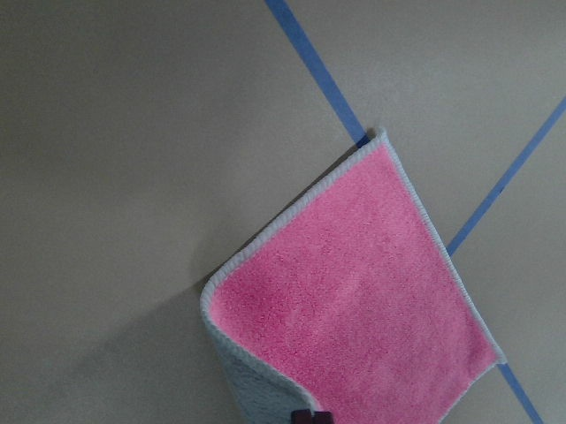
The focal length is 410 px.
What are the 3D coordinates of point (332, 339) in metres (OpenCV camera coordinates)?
(0.033, 0.084, 0.274)

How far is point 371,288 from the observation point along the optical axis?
28.4 cm

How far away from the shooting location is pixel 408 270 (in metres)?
0.297

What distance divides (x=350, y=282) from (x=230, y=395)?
4.09 inches

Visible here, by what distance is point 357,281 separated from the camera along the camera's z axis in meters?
0.277

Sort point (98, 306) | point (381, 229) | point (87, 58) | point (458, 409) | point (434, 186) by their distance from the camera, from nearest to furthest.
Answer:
point (87, 58), point (98, 306), point (381, 229), point (434, 186), point (458, 409)

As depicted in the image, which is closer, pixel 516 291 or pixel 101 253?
pixel 101 253

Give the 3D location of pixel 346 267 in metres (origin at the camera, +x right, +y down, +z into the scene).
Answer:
(0.042, 0.035, 0.271)

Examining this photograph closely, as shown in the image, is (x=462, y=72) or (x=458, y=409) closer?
(x=462, y=72)

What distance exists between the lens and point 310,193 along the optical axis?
25.2cm

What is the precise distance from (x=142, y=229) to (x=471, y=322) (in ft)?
0.908

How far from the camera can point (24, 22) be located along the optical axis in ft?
0.566

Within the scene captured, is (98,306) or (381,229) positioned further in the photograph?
(381,229)

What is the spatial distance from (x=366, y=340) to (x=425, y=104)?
169 mm

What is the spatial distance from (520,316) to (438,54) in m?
0.253

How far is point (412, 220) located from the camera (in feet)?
0.955

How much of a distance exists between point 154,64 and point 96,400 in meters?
0.175

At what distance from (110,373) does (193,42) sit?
0.579 feet

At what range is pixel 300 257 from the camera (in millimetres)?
254

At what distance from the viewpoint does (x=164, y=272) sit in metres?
0.220

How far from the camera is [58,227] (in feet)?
0.634

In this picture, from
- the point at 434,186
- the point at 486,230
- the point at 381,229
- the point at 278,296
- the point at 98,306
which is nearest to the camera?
the point at 98,306

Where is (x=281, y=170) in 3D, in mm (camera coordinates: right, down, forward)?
(-1, -25, 241)
